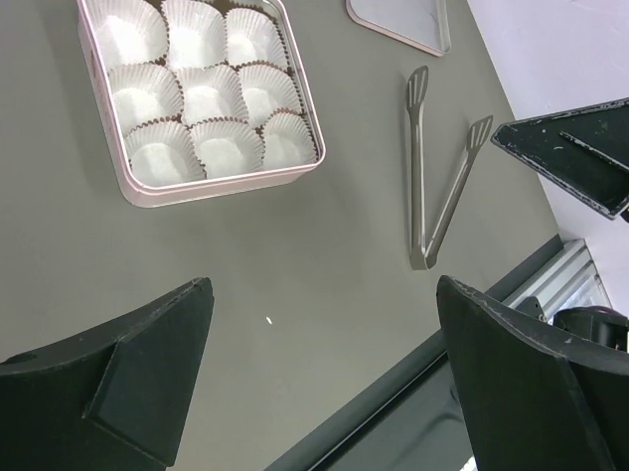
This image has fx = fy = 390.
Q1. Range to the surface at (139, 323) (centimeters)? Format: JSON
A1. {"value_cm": 9.8}

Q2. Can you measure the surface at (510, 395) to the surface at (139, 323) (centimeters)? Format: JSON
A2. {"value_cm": 9.2}

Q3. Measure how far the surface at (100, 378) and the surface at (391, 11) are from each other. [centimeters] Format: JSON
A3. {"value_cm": 59.9}

